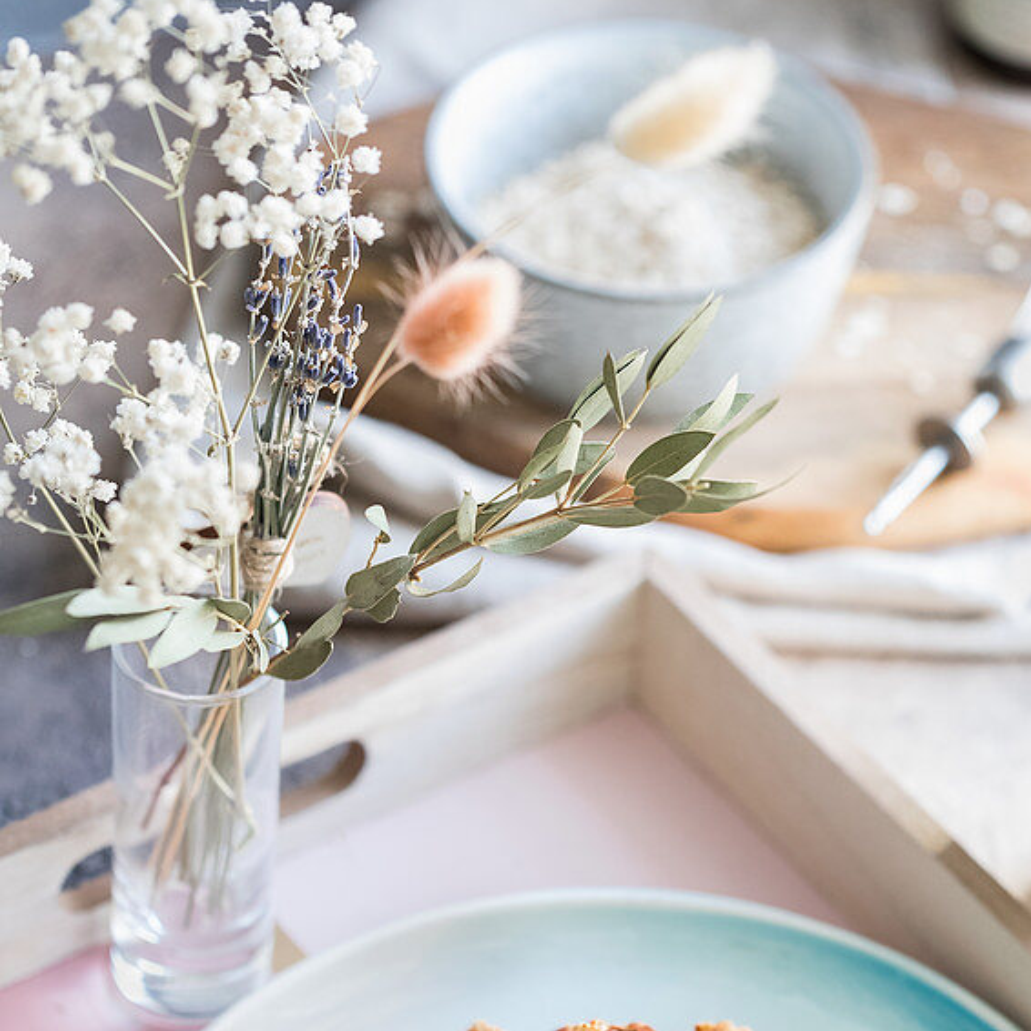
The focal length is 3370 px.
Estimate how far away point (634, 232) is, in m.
1.068
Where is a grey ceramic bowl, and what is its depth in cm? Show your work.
Position in the image: (580, 110)
Edge pixels: (447, 93), (833, 303)
Apparent size = sqrt((833 - 447)^2 + (303 - 93)^2) = 439 px
Real size: about 14.2 cm
Depth = focal length * real size / apparent size = 3370 * 14.2 / 439 = 109.0 cm
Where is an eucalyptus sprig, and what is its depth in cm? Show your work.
Position in the image: (558, 490)
Edge pixels: (270, 663), (742, 390)
Apparent size = sqrt((742 - 270)^2 + (663 - 390)^2) = 545 px
Real size: about 12.2 cm
Depth = focal length * real size / apparent size = 3370 * 12.2 / 545 = 75.4 cm
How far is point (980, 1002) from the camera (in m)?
0.869
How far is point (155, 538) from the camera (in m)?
0.670
